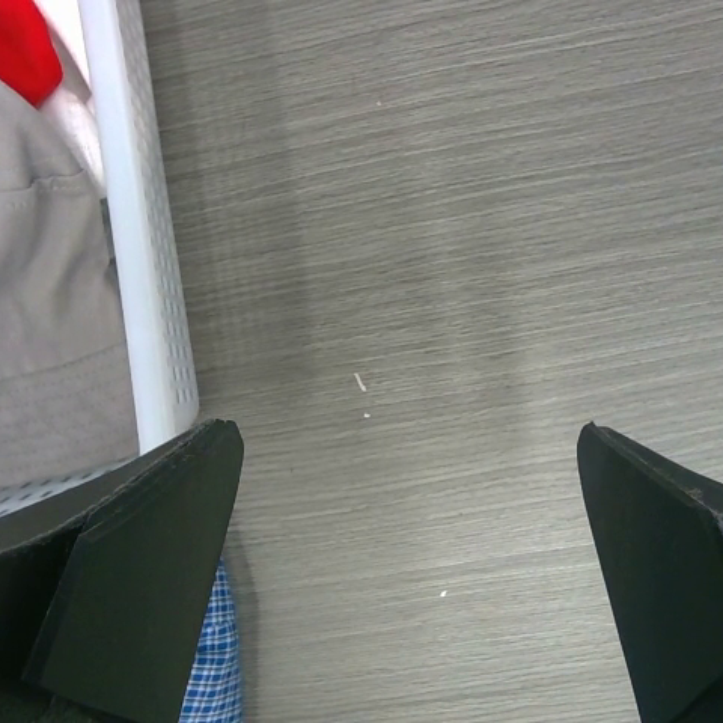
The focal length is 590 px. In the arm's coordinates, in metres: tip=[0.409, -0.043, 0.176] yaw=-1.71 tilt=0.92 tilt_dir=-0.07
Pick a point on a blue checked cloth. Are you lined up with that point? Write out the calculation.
Blue checked cloth: at (214, 689)
Going straight down, the gripper lands at: (438, 411)
Gap right in the picture ≈ -0.107 m
Gap up in the picture ≈ -0.133 m
Picture right, in the arm's axes = (cos(yaw), sin(yaw)) = (cos(-1.71), sin(-1.71)) = (-0.139, -0.990)
Picture up, in the arm's axes = (-sin(yaw), cos(yaw)) = (0.990, -0.139)
Move = gap right * picture right + gap up * picture up = -0.107 * (-0.139, -0.990) + (-0.133) * (0.990, -0.139) = (-0.117, 0.124) m
New position = tip + move = (0.409, -0.043) + (-0.117, 0.124) = (0.292, 0.081) m
Distance to move = sqrt((-0.117)^2 + 0.124^2) = 0.170 m
Lined up (within 0.02 m)? 0.170 >= 0.02, so no
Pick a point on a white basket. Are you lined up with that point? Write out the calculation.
White basket: at (151, 286)
Going straight down, the gripper lands at: (438, 411)
Gap right in the picture ≈ -0.097 m
Gap up in the picture ≈ 0.049 m
Picture right, in the arm's axes = (cos(yaw), sin(yaw)) = (cos(-1.71), sin(-1.71)) = (-0.139, -0.990)
Picture up, in the arm's axes = (-sin(yaw), cos(yaw)) = (0.990, -0.139)
Move = gap right * picture right + gap up * picture up = -0.097 * (-0.139, -0.990) + 0.049 * (0.990, -0.139) = (0.062, 0.089) m
New position = tip + move = (0.409, -0.043) + (0.062, 0.089) = (0.471, 0.046) m
Distance to move = sqrt(0.062^2 + 0.089^2) = 0.108 m
Lined up (within 0.02 m)? 0.108 >= 0.02, so no
